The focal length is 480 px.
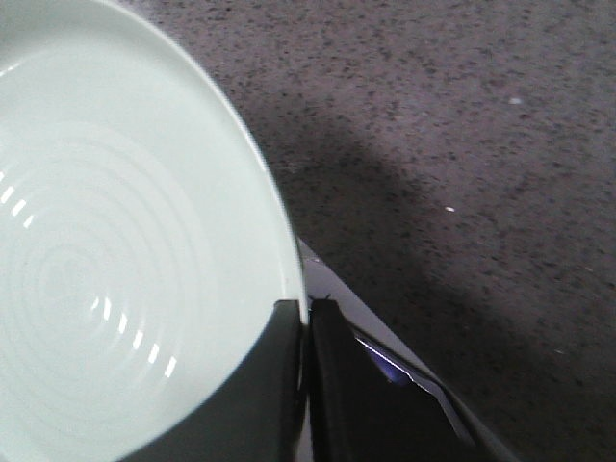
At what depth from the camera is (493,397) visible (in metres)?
0.20

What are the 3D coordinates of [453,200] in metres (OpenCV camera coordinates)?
(0.065, -0.007, 0.215)

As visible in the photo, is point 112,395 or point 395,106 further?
point 395,106

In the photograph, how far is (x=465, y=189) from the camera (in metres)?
0.21

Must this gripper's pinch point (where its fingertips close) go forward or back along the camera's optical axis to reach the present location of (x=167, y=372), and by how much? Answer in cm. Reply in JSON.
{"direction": "forward", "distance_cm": 2.3}

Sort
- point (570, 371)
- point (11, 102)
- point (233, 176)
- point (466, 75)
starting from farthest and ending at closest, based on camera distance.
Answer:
point (466, 75) → point (570, 371) → point (11, 102) → point (233, 176)

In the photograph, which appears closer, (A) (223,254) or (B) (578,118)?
(A) (223,254)

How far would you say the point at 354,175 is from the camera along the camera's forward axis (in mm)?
233

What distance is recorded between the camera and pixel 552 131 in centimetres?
20.6

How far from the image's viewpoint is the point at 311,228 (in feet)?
0.78

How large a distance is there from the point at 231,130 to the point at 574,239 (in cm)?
14.8

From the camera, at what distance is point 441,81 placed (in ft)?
0.74

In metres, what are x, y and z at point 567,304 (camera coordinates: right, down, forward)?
(0.104, 0.036, 0.194)

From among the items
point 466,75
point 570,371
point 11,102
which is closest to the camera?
point 11,102

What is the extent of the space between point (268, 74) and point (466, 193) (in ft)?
0.40

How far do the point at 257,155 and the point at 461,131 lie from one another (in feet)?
0.41

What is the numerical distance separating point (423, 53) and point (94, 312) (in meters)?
0.18

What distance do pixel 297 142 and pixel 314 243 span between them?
5.3cm

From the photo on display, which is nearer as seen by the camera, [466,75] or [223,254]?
[223,254]

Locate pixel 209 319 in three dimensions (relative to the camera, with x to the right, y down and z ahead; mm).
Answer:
(-29, 30, 139)

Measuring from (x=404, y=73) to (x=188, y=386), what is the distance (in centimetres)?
17.2

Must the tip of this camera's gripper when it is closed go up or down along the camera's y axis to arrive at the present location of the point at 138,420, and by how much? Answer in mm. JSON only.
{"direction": "down", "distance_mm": 32}

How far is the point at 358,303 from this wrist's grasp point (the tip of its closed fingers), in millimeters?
106

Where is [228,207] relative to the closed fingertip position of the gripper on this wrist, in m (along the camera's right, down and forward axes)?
(-0.023, -0.032, 0.017)

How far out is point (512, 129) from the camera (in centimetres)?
21.2

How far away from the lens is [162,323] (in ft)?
0.47

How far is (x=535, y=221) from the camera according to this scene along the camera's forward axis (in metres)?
0.20
